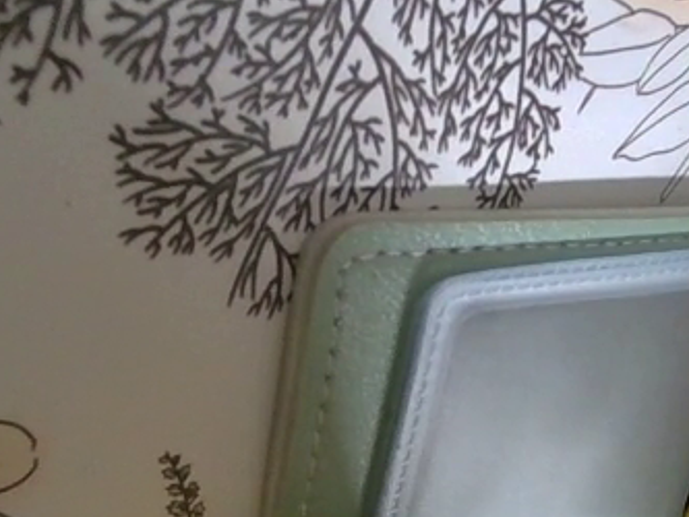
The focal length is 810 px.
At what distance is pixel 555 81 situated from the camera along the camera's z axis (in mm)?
82

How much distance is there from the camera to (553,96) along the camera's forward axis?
0.273ft

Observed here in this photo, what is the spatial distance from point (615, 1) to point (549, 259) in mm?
27

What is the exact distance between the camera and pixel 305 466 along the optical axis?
8.2 centimetres

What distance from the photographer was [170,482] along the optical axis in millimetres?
75

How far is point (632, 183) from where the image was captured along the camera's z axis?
96mm

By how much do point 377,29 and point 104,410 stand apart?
1.56 inches

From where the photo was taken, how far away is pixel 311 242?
0.073m

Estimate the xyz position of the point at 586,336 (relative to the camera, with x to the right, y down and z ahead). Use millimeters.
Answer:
(29, 9, 96)

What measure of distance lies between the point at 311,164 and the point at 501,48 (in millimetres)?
22

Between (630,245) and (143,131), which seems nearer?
(143,131)

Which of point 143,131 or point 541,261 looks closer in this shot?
point 143,131

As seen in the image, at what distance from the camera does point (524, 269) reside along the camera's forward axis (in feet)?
0.286

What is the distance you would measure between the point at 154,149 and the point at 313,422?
33 mm

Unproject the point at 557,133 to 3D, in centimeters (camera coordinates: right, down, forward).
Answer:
(2.2, -1.3, 8.6)

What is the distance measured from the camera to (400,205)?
7.7 centimetres

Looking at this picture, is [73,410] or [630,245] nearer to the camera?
[73,410]

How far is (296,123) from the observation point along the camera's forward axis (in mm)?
68

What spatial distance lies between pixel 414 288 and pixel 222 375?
0.068 feet

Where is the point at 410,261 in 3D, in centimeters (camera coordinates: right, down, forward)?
(0.6, 0.0, 7.9)
